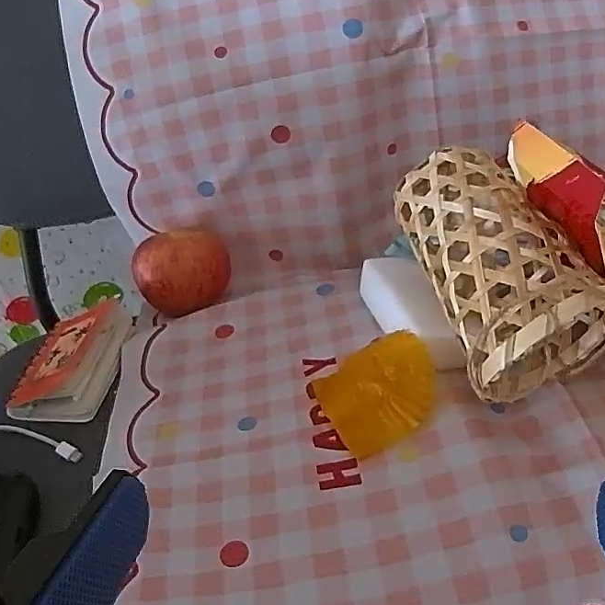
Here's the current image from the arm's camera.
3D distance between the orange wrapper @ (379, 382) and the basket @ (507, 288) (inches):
4
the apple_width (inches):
3
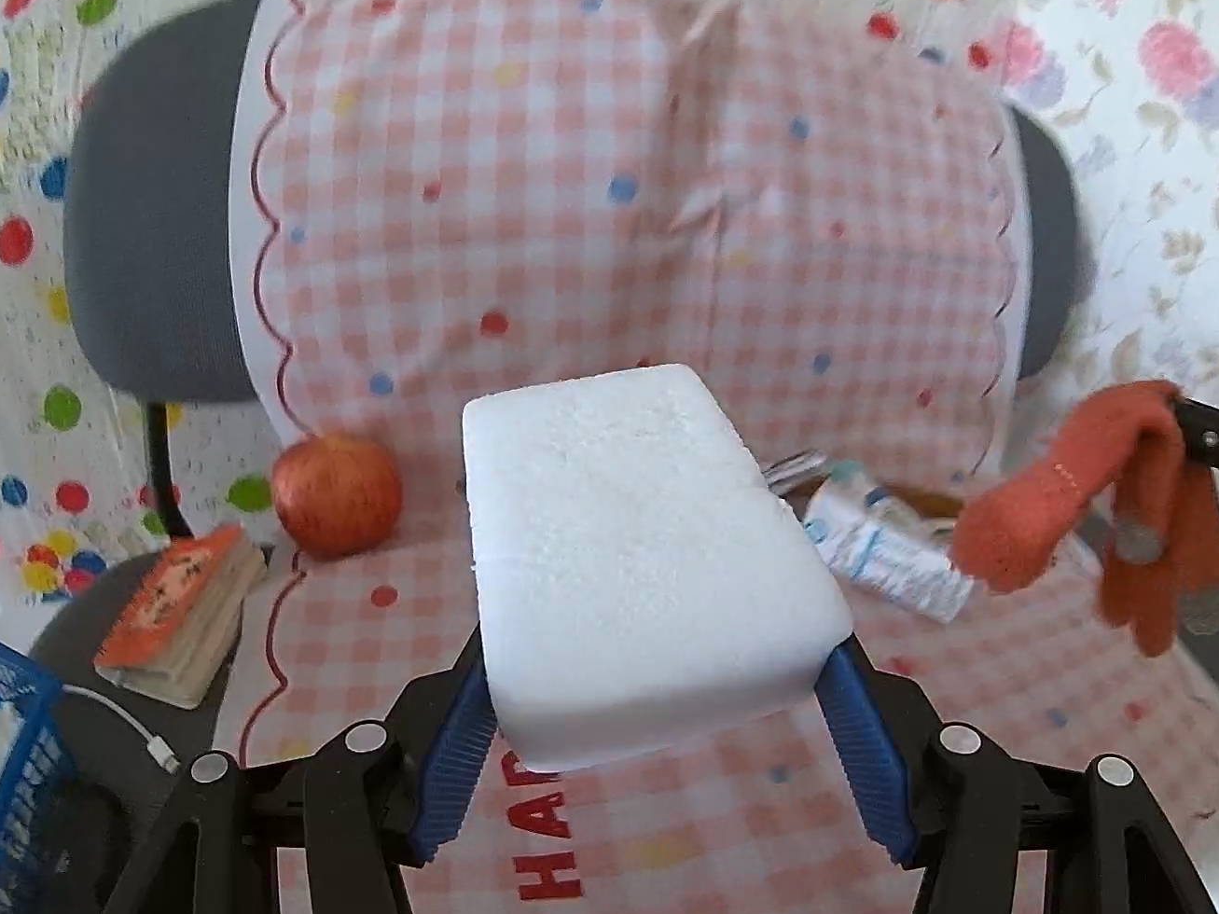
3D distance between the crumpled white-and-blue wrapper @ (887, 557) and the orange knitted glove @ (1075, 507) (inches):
7
